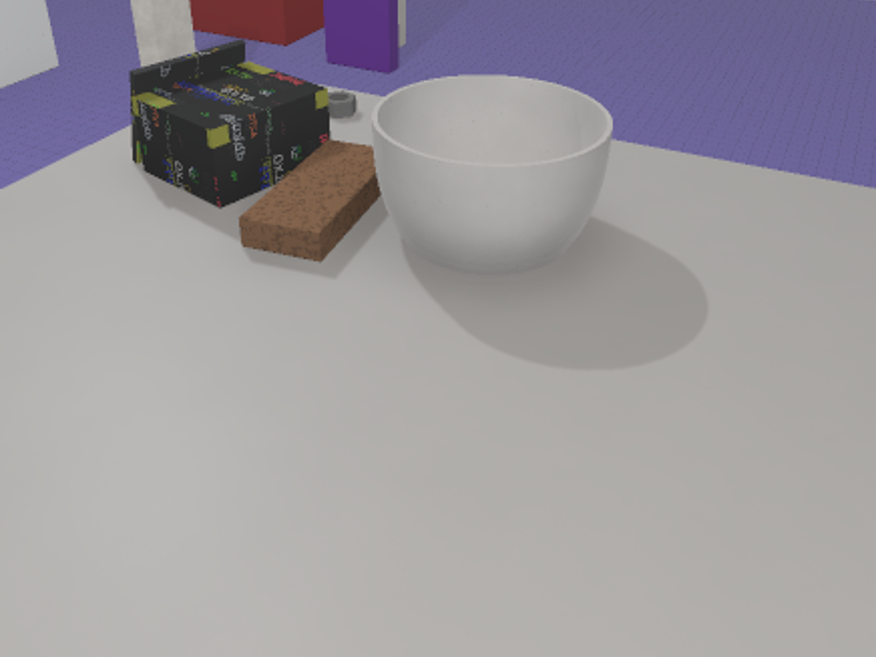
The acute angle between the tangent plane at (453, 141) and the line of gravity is 12 deg.
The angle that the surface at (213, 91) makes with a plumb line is 90 deg.
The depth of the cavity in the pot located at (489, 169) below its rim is 7.3 cm.
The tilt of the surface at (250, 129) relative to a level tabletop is 89 deg.
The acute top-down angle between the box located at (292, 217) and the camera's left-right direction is 71 deg.
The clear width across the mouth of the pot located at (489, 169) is 13.7 cm.
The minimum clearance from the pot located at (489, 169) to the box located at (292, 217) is 1.6 cm.
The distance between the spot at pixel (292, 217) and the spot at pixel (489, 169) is 13.5 cm.
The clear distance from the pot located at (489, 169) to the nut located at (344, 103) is 14.7 cm.
